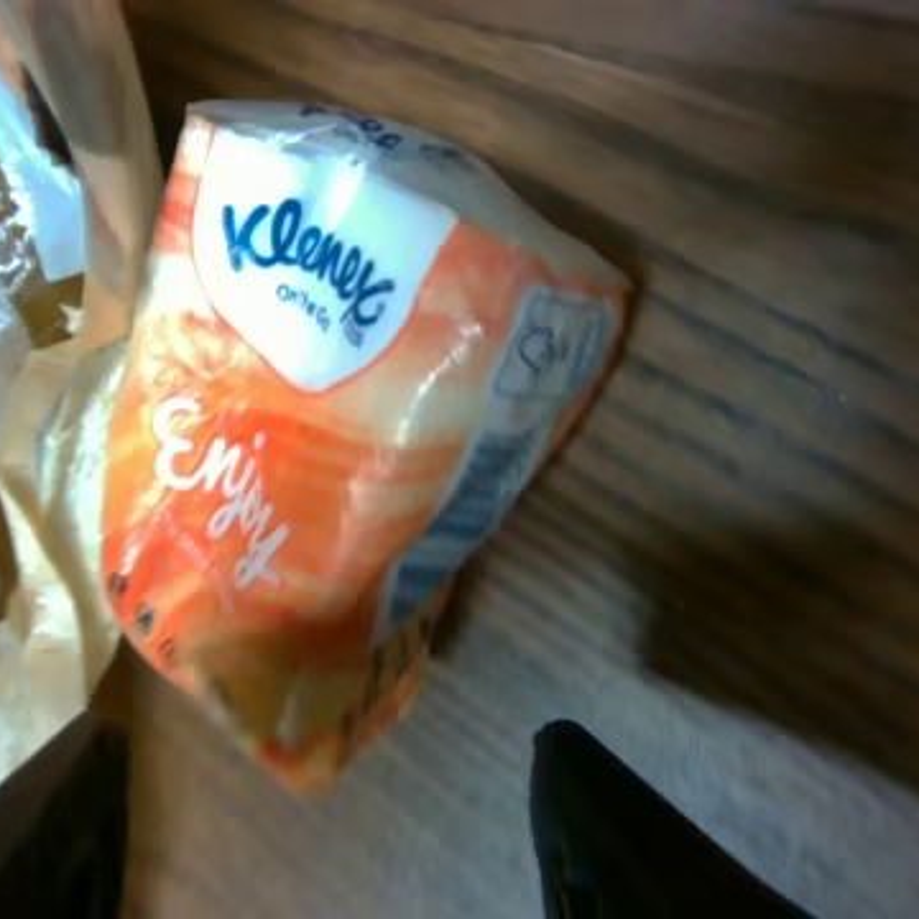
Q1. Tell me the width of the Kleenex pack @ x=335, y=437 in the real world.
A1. 2.1 inches.

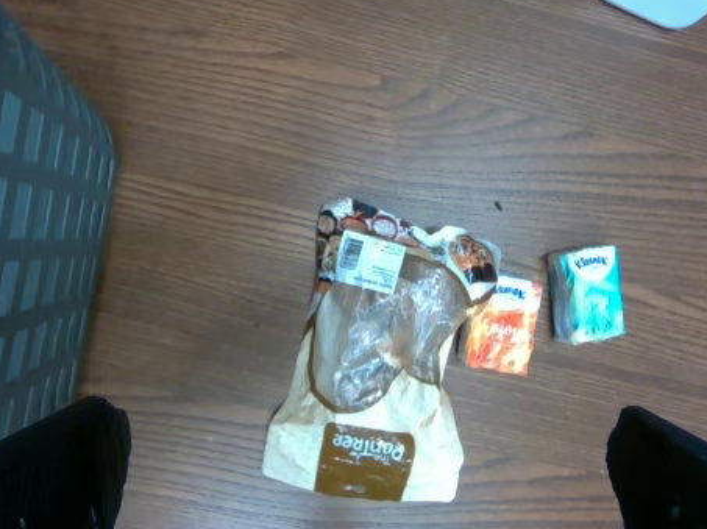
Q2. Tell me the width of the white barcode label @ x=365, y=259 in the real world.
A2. 1.9 inches.

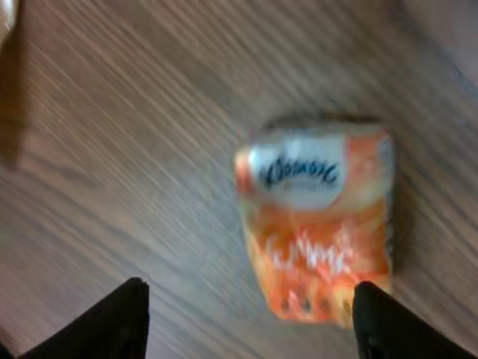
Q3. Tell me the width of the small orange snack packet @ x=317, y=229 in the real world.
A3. 2.1 inches.

